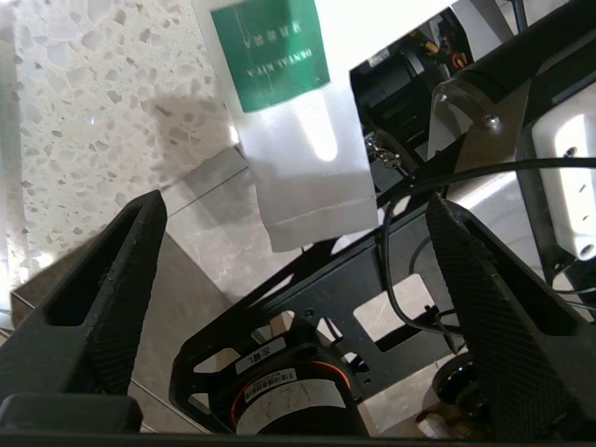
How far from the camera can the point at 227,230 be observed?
1227 millimetres

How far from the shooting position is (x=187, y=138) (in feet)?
0.422

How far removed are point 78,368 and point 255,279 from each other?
51.69 inches

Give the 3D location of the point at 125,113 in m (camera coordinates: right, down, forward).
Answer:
(-0.053, -0.034, 0.119)

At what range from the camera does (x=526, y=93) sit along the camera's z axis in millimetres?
293

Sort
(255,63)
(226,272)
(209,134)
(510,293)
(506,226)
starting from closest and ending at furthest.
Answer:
(510,293) → (255,63) → (209,134) → (506,226) → (226,272)

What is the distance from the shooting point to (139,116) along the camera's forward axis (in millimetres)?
121

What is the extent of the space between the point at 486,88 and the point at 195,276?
0.987 meters

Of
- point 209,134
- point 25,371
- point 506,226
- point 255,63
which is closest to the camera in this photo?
point 25,371

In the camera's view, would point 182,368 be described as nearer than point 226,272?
Yes

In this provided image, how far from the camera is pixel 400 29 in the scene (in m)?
0.131

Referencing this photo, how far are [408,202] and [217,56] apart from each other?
18.5 cm

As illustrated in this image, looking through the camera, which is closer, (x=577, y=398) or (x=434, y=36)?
(x=577, y=398)

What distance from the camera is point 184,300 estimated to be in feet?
3.293

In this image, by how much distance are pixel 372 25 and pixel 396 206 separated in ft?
0.504

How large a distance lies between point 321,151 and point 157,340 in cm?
73.9

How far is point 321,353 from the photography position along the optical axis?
281 millimetres

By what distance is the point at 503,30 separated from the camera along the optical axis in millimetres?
867

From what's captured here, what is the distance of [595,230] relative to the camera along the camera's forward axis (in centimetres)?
31.3

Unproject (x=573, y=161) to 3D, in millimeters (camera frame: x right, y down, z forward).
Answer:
(112, -25, 175)

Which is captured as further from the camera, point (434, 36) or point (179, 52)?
point (434, 36)

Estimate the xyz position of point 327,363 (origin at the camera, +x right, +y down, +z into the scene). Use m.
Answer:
(0.020, 0.097, 0.281)

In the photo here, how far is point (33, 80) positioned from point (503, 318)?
0.133 meters
